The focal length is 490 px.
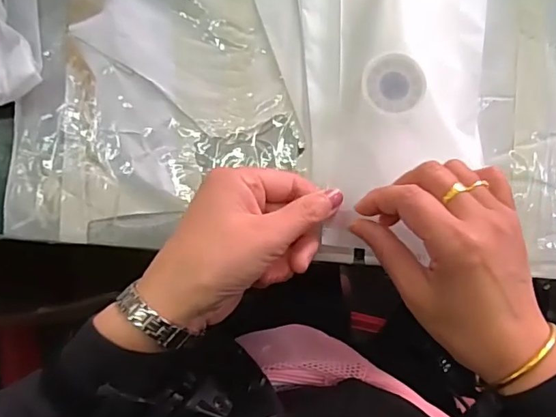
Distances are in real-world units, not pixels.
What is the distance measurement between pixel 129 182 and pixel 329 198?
15.2 cm

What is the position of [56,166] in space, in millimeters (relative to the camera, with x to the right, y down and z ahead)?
(-155, -28, 397)

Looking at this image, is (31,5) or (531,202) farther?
(31,5)

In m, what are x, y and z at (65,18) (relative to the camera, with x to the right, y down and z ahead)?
(-0.149, -0.136, 0.411)

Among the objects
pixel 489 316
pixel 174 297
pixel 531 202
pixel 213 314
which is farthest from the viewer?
pixel 531 202

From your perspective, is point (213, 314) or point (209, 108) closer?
point (213, 314)

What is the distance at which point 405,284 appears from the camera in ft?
0.95

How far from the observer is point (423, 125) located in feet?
1.10

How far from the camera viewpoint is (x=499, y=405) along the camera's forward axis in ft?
0.96

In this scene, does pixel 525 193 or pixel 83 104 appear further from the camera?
pixel 83 104

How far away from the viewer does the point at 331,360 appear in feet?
1.31

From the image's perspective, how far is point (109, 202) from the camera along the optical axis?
39.0cm

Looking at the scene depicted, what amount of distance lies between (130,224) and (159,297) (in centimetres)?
12.0

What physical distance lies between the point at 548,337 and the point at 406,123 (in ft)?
0.55

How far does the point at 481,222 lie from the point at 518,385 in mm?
98

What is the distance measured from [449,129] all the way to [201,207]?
6.90 inches

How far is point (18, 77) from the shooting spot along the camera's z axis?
396mm

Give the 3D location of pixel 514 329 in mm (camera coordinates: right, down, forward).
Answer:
(135, 69, 257)

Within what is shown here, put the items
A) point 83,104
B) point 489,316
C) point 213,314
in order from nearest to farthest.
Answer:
point 489,316, point 213,314, point 83,104

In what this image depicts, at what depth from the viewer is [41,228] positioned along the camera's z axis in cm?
39.4

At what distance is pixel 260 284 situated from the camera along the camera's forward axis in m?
0.32

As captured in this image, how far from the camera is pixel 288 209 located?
12.32 inches

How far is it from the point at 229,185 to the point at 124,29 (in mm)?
162
